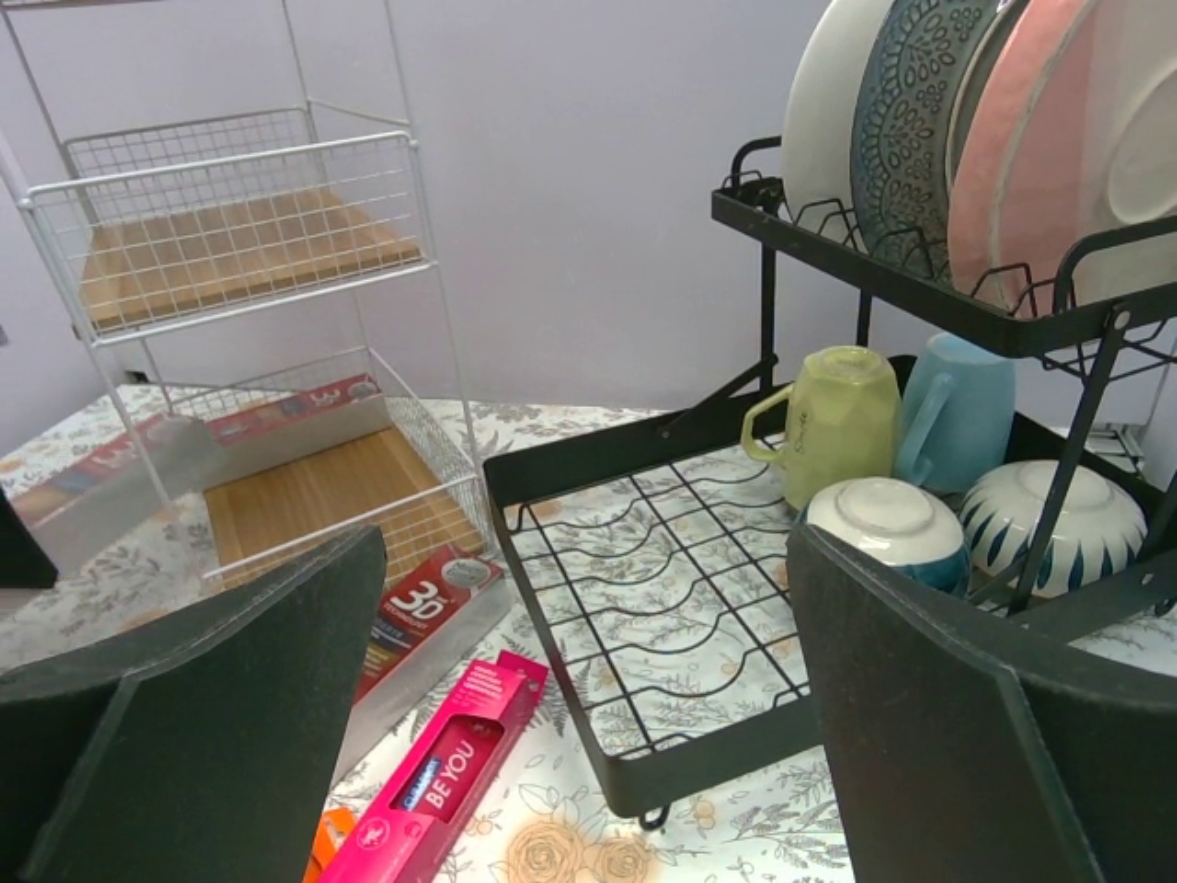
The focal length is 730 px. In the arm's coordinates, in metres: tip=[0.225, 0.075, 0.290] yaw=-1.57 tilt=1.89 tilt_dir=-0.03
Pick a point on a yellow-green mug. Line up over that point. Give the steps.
Yellow-green mug: pixel (843, 396)
Going straight down, the gripper lands: below the picture
Gap right in the picture ≈ 0.158 m
Gap up in the picture ≈ 0.324 m
Picture right, in the arm's axes = (cos(yaw), sin(yaw)) = (cos(-1.57), sin(-1.57)) = (0.001, -1.000)
Picture up, in the arm's axes = (-sin(yaw), cos(yaw)) = (1.000, 0.001)
Move = gap right × picture right + gap up × picture up = 0.158 × (0.001, -1.000) + 0.324 × (1.000, 0.001) = (0.324, -0.158) m
Target = tip + move = (0.225, 0.075) + (0.324, -0.158) = (0.549, -0.083) m
Distance to move = √(0.324² + (-0.158)²) = 0.360 m
Lined up already (within 0.02 m)? 0.360 ≥ 0.02, so no
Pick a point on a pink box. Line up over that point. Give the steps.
Pink box: pixel (423, 808)
Going straight down, the gripper lands: below the picture
Gap right in the picture ≈ -0.111 m
Gap up in the picture ≈ 0.101 m
Picture right, in the arm's axes = (cos(yaw), sin(yaw)) = (cos(-1.57), sin(-1.57)) = (0.001, -1.000)
Picture up, in the arm's axes = (-sin(yaw), cos(yaw)) = (1.000, 0.001)
Move = gap right × picture right + gap up × picture up = -0.111 × (0.001, -1.000) + 0.101 × (1.000, 0.001) = (0.101, 0.111) m
Target = tip + move = (0.225, 0.075) + (0.101, 0.111) = (0.326, 0.186) m
Distance to move = √(0.101² + 0.111²) = 0.150 m
Lined up already (within 0.02 m)? 0.150 ≥ 0.02, so no
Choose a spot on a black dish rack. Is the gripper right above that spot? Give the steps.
Black dish rack: pixel (701, 532)
Going straight down, the gripper lands: below the picture
Gap right in the picture ≈ 0.059 m
Gap up in the picture ≈ 0.326 m
Picture right, in the arm's axes = (cos(yaw), sin(yaw)) = (cos(-1.57), sin(-1.57)) = (0.001, -1.000)
Picture up, in the arm's axes = (-sin(yaw), cos(yaw)) = (1.000, 0.001)
Move = gap right × picture right + gap up × picture up = 0.059 × (0.001, -1.000) + 0.326 × (1.000, 0.001) = (0.326, -0.059) m
Target = tip + move = (0.225, 0.075) + (0.326, -0.059) = (0.551, 0.016) m
Distance to move = √(0.326² + (-0.059)²) = 0.331 m
Lined up (within 0.02 m)? 0.331 ≥ 0.02, so no
